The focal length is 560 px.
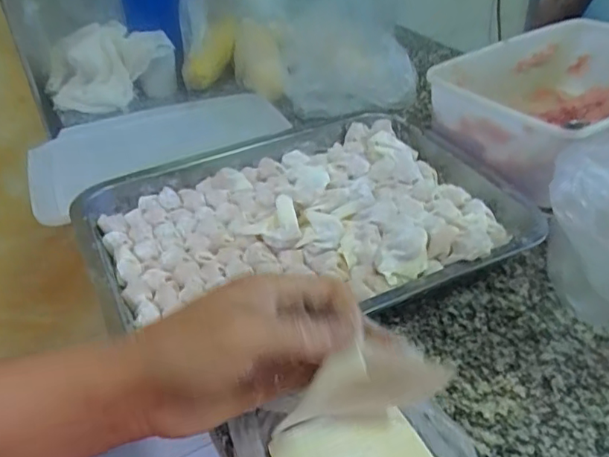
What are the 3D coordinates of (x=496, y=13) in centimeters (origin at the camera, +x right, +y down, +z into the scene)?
(47.7, -53.4, 139.3)

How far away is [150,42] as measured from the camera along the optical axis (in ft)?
2.54

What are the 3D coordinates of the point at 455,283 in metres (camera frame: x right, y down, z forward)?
(0.127, 0.046, 0.471)

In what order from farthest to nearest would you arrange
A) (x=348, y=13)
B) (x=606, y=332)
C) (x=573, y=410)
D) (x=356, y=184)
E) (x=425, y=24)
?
(x=425, y=24), (x=348, y=13), (x=356, y=184), (x=606, y=332), (x=573, y=410)

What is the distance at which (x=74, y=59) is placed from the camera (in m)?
0.81

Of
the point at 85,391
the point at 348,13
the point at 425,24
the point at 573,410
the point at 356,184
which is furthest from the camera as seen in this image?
the point at 425,24

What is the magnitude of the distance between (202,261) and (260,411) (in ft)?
0.52

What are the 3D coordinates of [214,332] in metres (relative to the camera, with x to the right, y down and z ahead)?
(-0.040, 0.046, 0.248)

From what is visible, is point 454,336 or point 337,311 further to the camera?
point 454,336

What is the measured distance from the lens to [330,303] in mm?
287

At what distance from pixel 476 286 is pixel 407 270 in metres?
0.08

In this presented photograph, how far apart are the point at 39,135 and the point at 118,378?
61.5 cm

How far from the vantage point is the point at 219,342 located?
249 millimetres

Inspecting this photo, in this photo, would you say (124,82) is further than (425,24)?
No

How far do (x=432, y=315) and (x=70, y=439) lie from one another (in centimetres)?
27.6

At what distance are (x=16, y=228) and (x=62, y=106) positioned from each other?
18.5 centimetres

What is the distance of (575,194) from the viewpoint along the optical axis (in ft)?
0.98

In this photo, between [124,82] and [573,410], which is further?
[124,82]

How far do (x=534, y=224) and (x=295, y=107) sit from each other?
363 millimetres

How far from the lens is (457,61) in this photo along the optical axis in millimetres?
628

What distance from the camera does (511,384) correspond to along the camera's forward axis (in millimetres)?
390

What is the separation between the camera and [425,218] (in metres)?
0.45

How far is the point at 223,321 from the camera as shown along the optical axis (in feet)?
0.84
